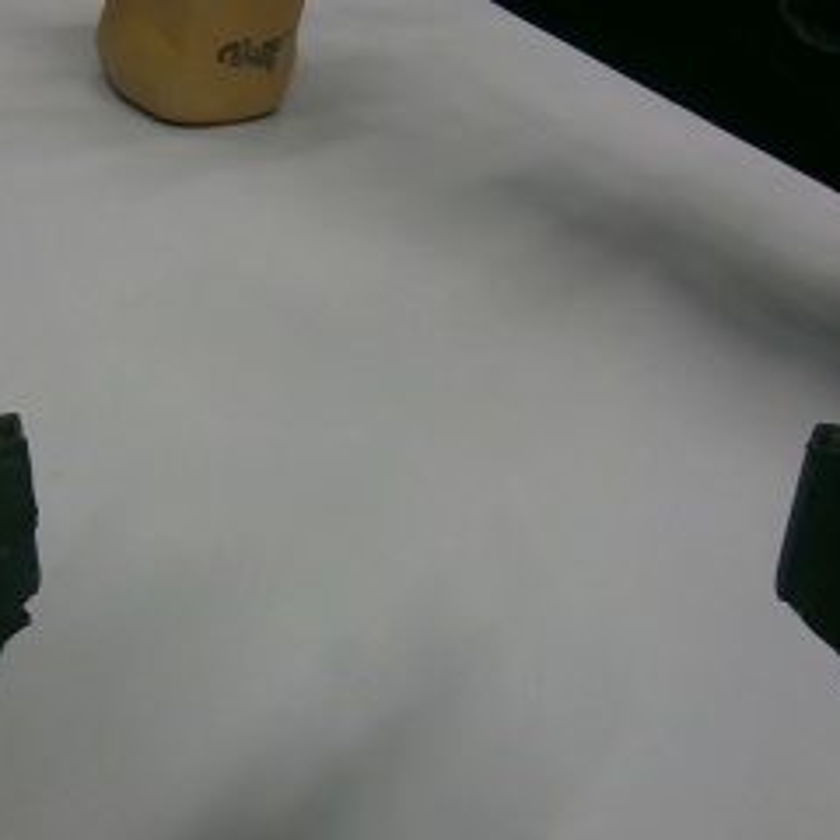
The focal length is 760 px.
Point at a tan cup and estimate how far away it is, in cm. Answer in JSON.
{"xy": [197, 61], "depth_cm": 29.9}
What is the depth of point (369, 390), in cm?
23.7
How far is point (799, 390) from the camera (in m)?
0.310
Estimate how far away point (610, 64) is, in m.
0.594
